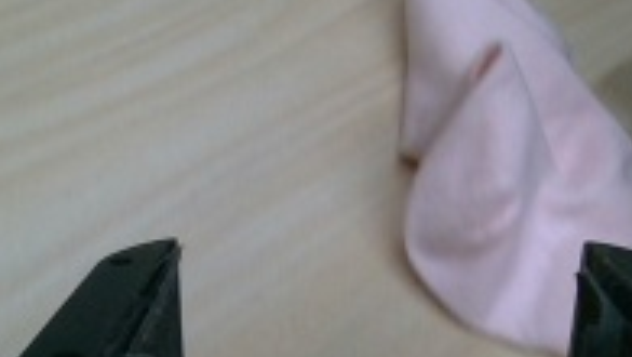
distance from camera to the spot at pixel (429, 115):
0.210 meters.
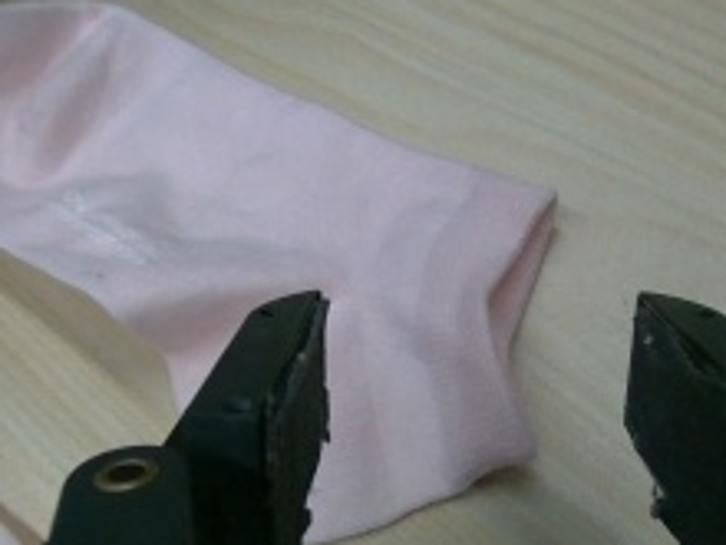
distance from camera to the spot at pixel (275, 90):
0.201 meters.
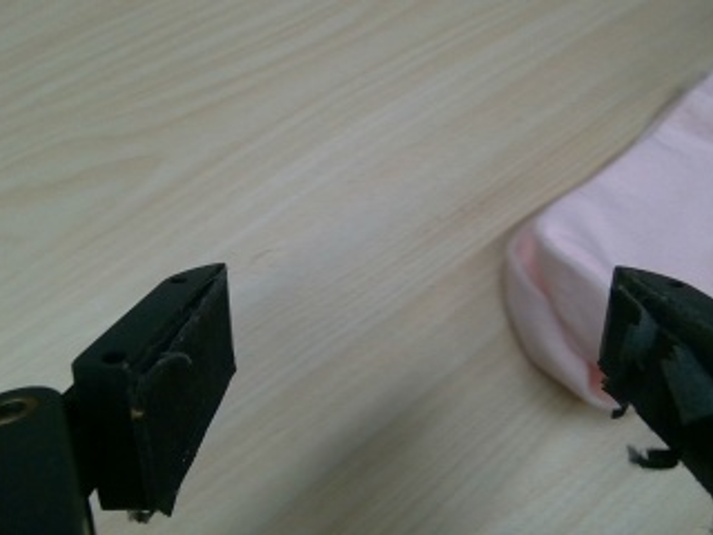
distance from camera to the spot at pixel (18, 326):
0.161 meters.
